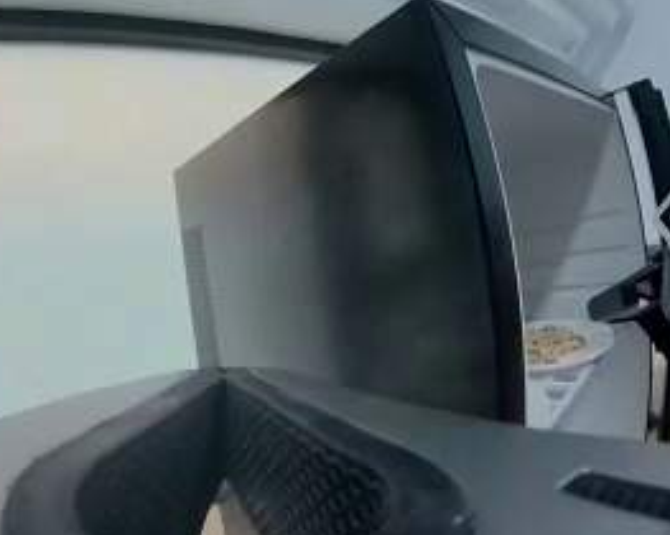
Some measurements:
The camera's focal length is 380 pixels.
In this photo, of the point at 500,215 and the point at 551,138, the more distant one is the point at 551,138.
Between the point at 569,149 and the point at 92,332, the lens is nearest to the point at 569,149.
A straight line from the point at 500,215 to the point at 375,304 would be 0.075 metres long.
Between the point at 375,304 and the point at 115,360, the one lying at greater depth is the point at 115,360.
As far as I can tell, the point at 19,98 is 0.640 metres from the camera.
The point at 569,149 and the point at 92,332 are 0.934 metres apart.
